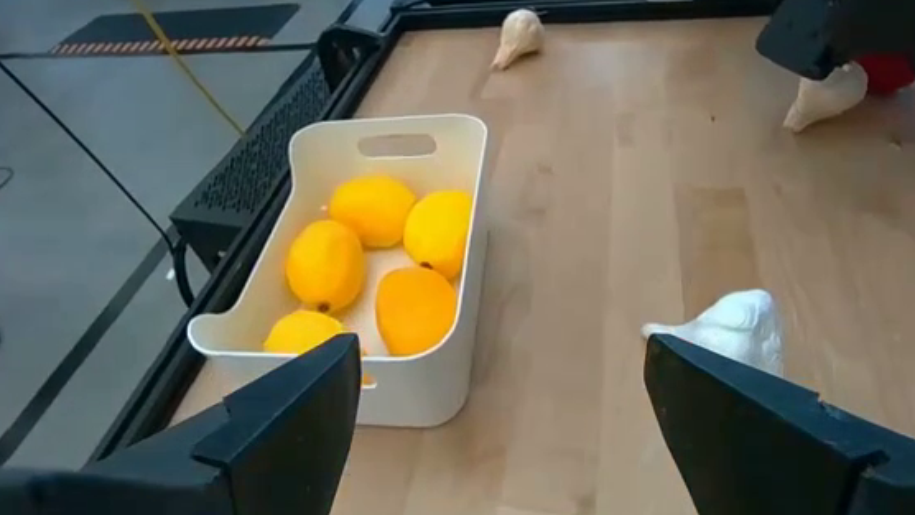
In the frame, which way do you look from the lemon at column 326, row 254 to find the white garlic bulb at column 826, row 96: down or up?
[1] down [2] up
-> 2
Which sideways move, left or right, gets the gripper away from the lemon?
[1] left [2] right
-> 2
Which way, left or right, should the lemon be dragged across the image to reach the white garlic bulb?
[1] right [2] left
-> 1
